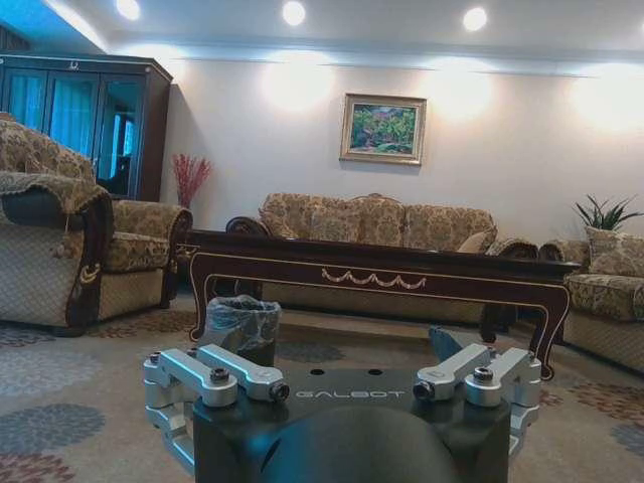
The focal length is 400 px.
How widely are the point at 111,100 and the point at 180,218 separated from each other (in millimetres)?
2009

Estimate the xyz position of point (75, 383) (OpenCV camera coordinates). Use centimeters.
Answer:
(-73.1, 43.2, 119.5)

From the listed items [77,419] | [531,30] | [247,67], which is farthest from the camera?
[247,67]

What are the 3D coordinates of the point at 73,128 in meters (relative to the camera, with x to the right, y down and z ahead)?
(-2.338, -1.108, 3.795)

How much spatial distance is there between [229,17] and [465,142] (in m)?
2.528

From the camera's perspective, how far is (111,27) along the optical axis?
13.273ft

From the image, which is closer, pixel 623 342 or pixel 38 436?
pixel 38 436

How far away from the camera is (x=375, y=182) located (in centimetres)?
386.5

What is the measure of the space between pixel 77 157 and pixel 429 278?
222.5 cm

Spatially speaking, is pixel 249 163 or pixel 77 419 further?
pixel 249 163

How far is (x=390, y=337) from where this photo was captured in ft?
7.536

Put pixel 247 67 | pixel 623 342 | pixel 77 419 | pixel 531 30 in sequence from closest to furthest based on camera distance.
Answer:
1. pixel 77 419
2. pixel 623 342
3. pixel 531 30
4. pixel 247 67

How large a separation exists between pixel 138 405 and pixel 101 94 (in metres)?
3.575

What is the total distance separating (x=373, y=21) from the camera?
3563 mm

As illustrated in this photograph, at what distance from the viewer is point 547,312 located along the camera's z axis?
5.528ft

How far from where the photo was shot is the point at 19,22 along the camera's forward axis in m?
3.731

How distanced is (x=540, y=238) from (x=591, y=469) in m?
3.136

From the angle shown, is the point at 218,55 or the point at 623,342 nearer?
the point at 623,342

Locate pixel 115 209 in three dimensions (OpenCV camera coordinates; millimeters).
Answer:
(-1294, -213, 2539)

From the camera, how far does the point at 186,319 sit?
2270 mm

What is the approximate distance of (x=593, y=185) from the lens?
3658 mm

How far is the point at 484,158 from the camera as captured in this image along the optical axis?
3768 millimetres

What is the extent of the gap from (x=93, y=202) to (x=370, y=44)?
322.2 centimetres
